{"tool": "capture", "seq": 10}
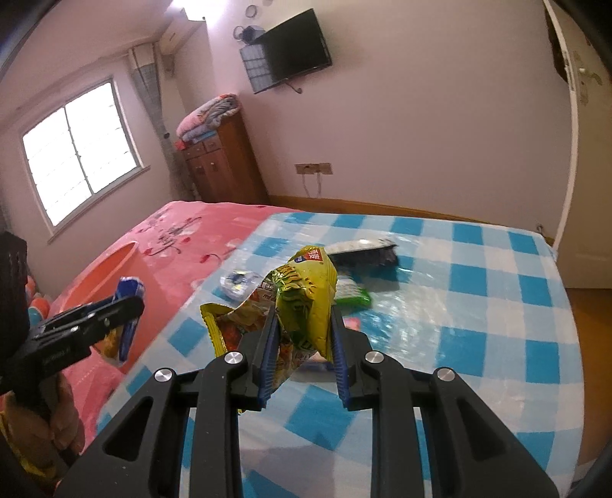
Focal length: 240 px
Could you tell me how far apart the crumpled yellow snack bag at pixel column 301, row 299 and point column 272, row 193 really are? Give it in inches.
88.3
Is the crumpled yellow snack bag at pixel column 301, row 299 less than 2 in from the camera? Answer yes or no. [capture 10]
No
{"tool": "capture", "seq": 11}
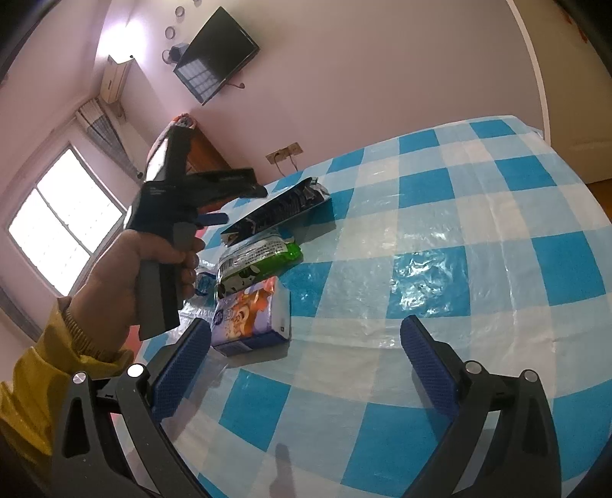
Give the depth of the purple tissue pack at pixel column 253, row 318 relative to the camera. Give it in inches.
6.9
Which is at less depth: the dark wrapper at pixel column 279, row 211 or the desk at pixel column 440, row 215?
desk
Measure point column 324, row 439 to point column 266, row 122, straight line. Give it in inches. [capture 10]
80.0
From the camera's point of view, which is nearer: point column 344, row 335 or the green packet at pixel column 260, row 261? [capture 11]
point column 344, row 335
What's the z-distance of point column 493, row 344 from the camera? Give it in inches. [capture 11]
3.7
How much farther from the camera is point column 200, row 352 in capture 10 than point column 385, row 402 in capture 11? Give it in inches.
6.5
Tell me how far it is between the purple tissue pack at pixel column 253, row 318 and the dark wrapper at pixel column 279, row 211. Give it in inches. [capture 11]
5.0
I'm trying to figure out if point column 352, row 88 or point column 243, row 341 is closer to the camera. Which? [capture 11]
point column 243, row 341
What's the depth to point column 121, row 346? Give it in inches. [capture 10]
5.2
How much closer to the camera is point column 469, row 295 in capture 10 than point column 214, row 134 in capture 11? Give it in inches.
60.0
